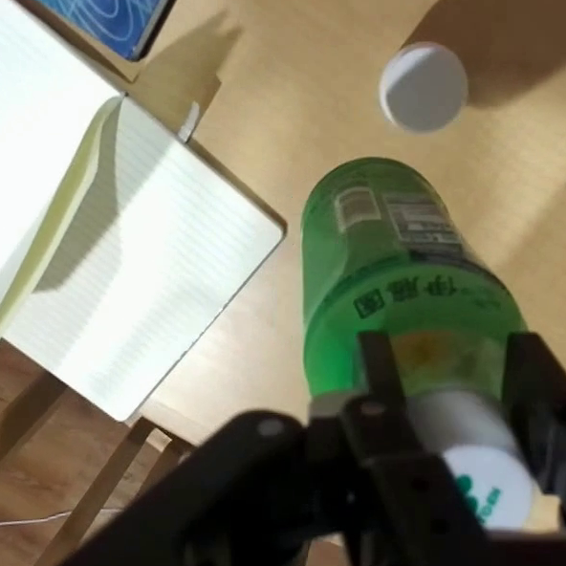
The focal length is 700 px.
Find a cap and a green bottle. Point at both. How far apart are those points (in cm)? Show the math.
Cap: at (423, 84), depth ≈ 37.4 cm
Green bottle: at (397, 280), depth ≈ 18.7 cm
Offset in the image plane ≈ 11.8 cm
Depth offset = 37.4 - 18.7 = 18.7 cm
Distance = sqrt(offset in the image plane^2 + depth offset^2) = sqrt(11.8^2 + 18.7^2) = 22.1 cm
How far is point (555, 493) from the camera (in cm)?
14.0
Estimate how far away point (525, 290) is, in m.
0.503
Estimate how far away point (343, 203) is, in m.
0.263
